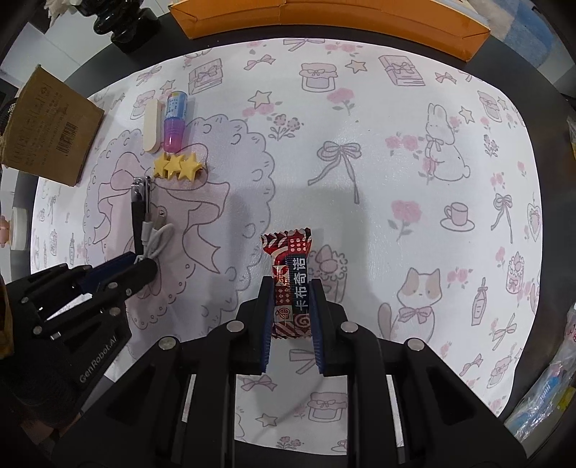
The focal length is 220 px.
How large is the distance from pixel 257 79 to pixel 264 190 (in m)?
0.104

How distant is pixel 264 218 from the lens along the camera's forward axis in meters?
0.148

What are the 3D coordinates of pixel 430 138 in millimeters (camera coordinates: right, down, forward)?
(111, -71, 139)

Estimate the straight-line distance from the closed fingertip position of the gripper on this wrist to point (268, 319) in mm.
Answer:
43

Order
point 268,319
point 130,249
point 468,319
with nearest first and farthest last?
point 268,319, point 468,319, point 130,249

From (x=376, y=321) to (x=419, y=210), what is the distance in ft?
0.272

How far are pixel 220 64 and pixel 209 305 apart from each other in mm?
218

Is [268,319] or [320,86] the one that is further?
[320,86]

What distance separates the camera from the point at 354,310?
0.137 meters

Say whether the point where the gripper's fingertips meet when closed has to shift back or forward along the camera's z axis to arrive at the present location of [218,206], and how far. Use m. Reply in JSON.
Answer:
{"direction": "forward", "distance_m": 0.024}

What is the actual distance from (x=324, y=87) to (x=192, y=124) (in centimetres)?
11.5

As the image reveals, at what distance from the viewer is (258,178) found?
0.496ft

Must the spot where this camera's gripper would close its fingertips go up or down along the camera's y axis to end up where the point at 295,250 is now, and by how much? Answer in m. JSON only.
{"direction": "up", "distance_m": 0.024}

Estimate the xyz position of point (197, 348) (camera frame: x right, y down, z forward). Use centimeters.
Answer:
(-3.4, 4.5, 6.9)

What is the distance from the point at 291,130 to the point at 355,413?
0.537 feet

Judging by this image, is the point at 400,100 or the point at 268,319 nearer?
the point at 268,319

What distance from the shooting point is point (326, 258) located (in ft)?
0.465

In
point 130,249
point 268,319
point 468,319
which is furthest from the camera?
point 130,249

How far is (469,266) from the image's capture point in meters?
0.128

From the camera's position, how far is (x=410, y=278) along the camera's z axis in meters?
0.134

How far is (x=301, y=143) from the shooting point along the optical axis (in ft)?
0.491

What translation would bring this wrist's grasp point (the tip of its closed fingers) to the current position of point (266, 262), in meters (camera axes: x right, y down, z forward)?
(-0.016, -0.014, 0.016)

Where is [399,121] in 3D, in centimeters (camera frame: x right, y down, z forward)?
(8.6, -8.2, 14.3)

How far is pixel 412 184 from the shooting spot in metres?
0.138

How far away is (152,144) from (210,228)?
0.096 meters

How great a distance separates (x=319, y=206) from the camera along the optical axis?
14.5 centimetres

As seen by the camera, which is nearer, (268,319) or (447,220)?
(268,319)
